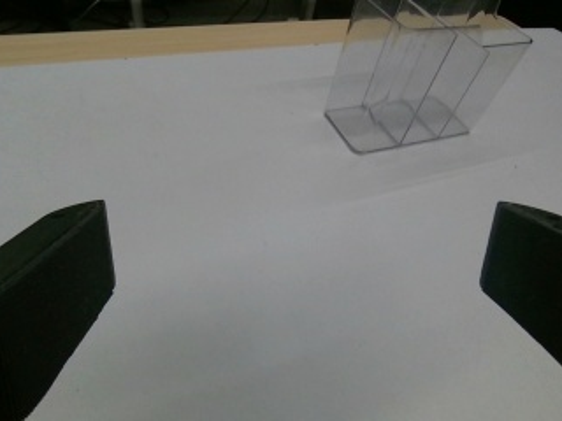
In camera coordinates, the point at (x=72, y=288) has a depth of 7.2 cm.
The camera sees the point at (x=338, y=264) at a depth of 23.6 cm.
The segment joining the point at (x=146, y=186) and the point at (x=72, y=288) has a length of 18.8 cm.
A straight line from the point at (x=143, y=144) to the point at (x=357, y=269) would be 17.5 cm long.
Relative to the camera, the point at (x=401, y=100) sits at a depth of 28.5 cm.
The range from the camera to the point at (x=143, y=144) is 27.6 cm.
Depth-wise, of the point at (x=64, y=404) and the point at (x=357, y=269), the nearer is the point at (x=64, y=404).
